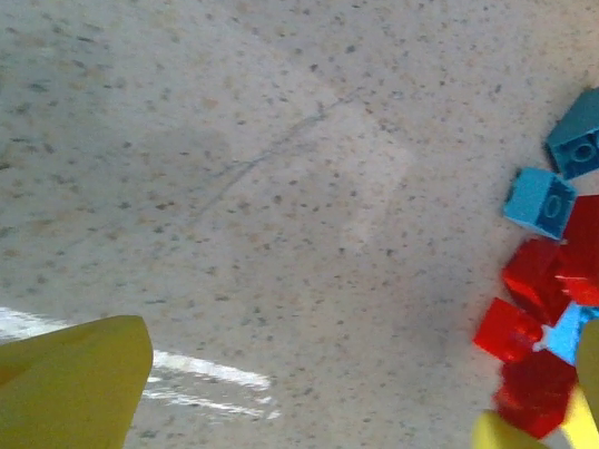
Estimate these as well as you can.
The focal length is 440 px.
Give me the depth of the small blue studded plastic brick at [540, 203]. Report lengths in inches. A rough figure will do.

9in

